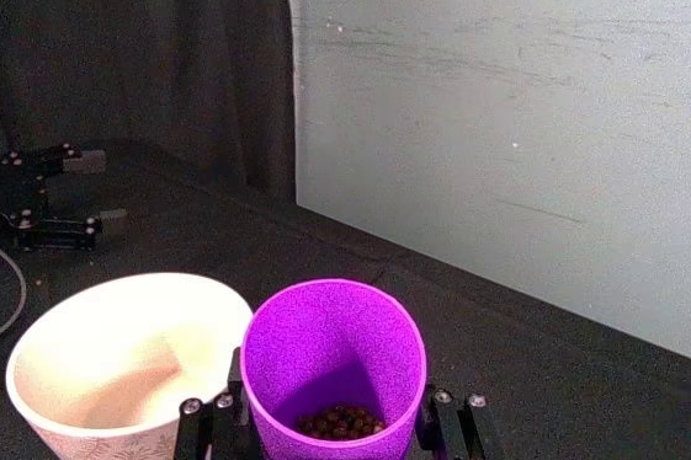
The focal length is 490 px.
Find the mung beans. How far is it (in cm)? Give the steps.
Pixel: (340, 423)
Opposite edges: (297, 423), (383, 423)
Apparent size = 383 - 297 = 86 px
Real size ≈ 3.0 cm
Depth = focal length * real size / apparent size = 490 * 3.0 / 86 = 17.1 cm
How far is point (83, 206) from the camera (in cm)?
62.3
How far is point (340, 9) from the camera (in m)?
0.828
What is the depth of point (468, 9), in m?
0.685
